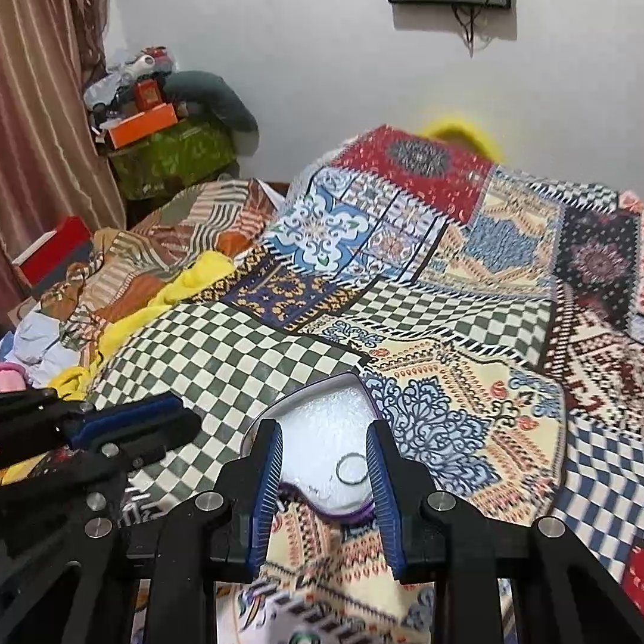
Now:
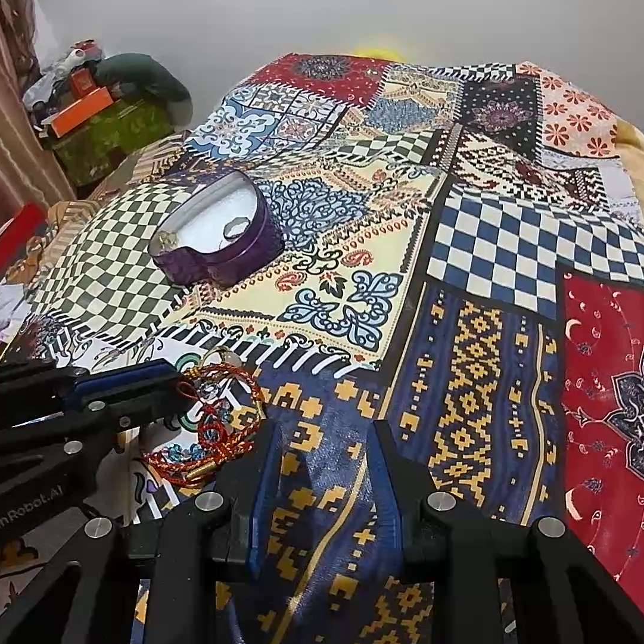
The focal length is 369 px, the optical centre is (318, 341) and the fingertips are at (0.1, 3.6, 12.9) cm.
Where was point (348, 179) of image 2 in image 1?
[465, 384]
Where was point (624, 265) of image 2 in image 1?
out of view
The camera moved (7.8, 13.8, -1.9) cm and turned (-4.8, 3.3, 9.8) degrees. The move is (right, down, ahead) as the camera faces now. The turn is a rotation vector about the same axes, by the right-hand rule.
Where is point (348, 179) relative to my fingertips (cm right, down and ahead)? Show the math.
In image 1: (465, 384)
Lens distortion: too large to triangulate
Depth by eye ~ 30.8 cm
Right of the camera ~ 2.7 cm
Down from the camera ~ -14.6 cm
Offset = (right, down, depth) - fingertips = (2.7, -14.6, 30.8) - (0.1, 3.6, 12.9) = (2.6, -18.2, 17.9) cm
Between the fingers? no
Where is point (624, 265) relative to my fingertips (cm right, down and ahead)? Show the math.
In image 1: out of view, so can't triangulate
Depth by eye ~ 19.2 cm
Right of the camera ~ 21.9 cm
Down from the camera ~ -5.5 cm
Offset = (right, down, depth) - fingertips = (21.9, -5.5, 19.2) - (0.1, 3.6, 12.9) = (21.8, -9.1, 6.3) cm
Between the fingers? no
